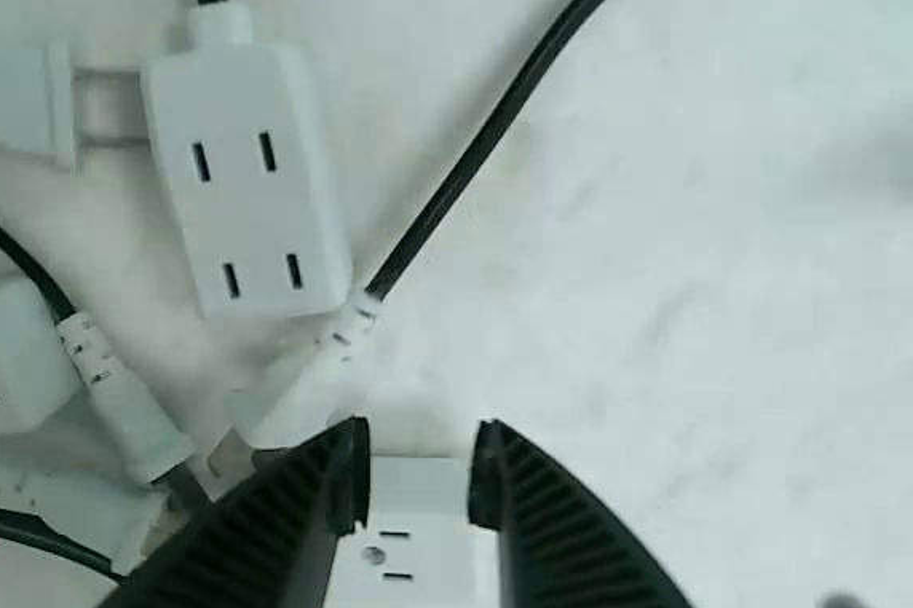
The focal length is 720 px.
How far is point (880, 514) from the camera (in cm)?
17.4
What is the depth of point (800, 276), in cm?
15.0
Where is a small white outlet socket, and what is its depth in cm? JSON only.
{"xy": [412, 551], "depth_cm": 15.4}
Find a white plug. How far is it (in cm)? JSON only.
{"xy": [2, 94], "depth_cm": 13.0}
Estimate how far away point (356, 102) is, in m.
0.137
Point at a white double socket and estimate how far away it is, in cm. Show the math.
Pixel: (246, 197)
Opposite edges: (207, 6), (277, 318)
Span in pixels = sqrt((277 - 207)^2 + (318 - 6)^2) = 320 px
Actual span ≈ 5.2 cm
Depth = focal length * actual span / span in pixels = 720 * 5.2 / 320 = 11.7 cm
